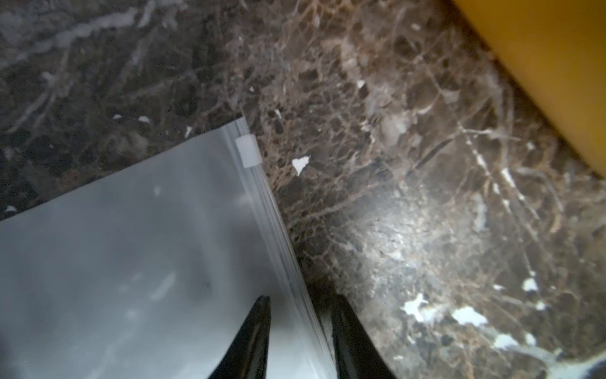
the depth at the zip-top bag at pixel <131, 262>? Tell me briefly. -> It's 10.2 cm away.
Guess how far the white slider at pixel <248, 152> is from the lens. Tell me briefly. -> Maybe 9.3 cm.
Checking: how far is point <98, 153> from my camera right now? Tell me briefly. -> I'd say 9.7 cm.
